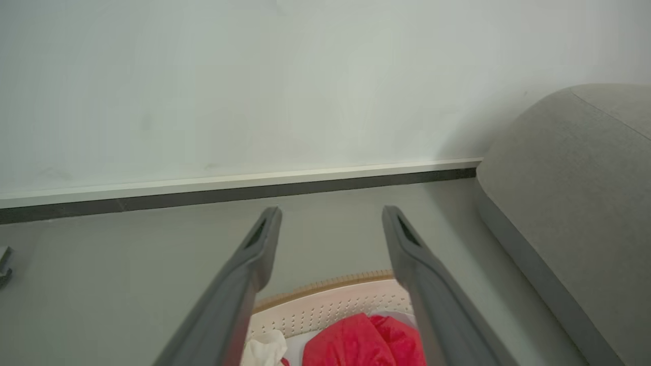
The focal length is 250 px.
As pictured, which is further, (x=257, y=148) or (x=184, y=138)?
(x=257, y=148)

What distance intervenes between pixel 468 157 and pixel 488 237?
0.221 m

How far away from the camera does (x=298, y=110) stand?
440mm

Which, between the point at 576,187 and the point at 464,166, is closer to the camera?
the point at 576,187

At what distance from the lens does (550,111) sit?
398 mm

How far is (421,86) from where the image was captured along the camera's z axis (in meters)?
0.465

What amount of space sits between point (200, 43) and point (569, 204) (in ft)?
1.933

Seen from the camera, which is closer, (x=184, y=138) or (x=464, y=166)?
(x=184, y=138)

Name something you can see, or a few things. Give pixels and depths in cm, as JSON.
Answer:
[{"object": "clothing", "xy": [363, 345], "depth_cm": 28.3}]

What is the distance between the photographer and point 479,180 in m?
0.530

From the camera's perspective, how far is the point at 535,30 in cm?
43.3

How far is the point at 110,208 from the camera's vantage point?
18.82 inches

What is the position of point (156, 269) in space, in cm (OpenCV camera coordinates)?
(-29.7, 13.2, 42.6)

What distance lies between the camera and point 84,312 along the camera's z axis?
1.189 feet

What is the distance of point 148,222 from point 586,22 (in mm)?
948

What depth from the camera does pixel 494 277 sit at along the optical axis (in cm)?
49.2

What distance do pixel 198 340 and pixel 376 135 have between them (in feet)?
1.695

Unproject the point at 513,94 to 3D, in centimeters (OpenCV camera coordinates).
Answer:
(41.5, -22.0, 53.3)
